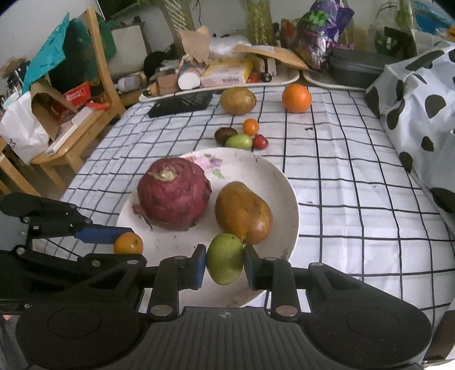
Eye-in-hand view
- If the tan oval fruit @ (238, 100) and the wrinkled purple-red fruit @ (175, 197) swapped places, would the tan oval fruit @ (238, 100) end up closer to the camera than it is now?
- yes
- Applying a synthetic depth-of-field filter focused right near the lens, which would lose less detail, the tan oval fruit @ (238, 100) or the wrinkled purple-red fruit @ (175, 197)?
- the wrinkled purple-red fruit
